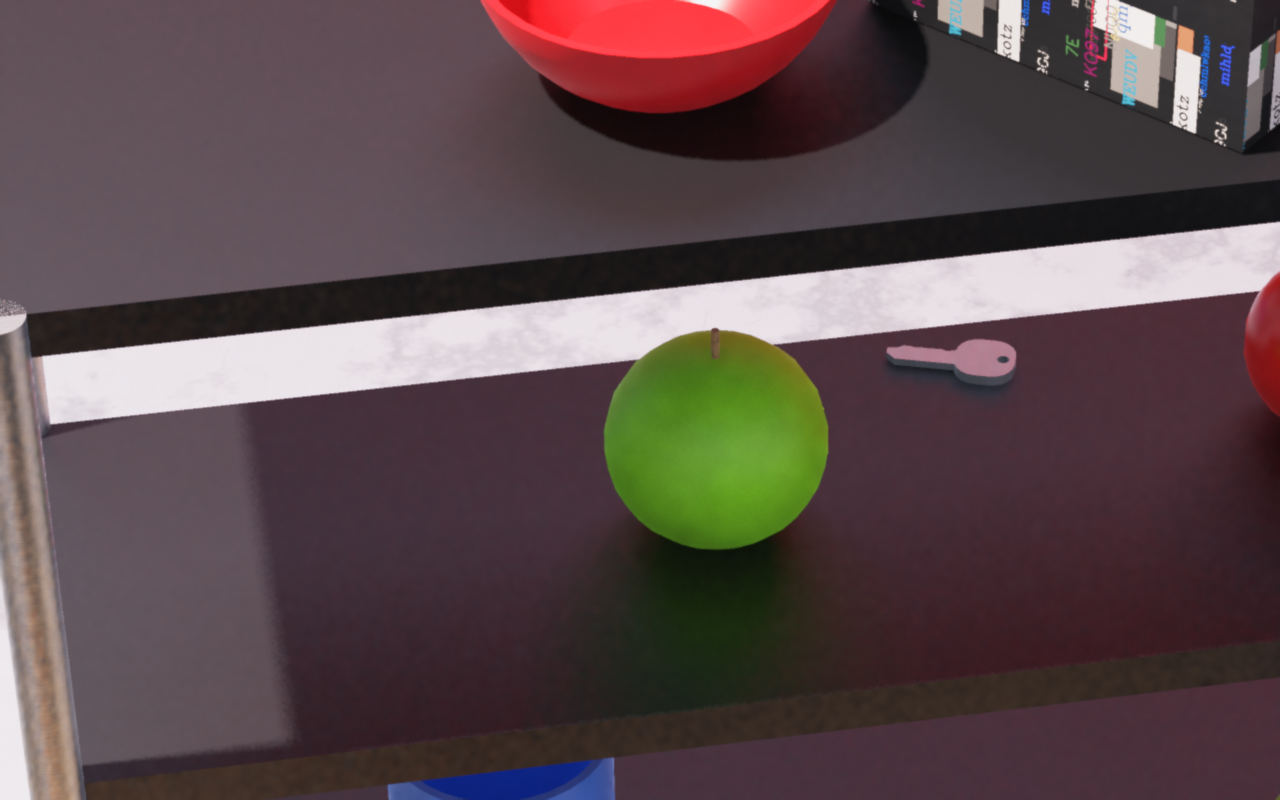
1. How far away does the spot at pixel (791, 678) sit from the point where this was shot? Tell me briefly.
Looks like 1.36 m.
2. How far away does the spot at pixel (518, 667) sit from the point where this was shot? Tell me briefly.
Looks like 1.37 m.
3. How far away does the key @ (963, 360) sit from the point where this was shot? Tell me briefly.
Looks like 1.48 m.
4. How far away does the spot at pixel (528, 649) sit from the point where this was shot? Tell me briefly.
Looks like 1.37 m.
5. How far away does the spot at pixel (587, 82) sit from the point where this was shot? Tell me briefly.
Looks like 1.27 m.
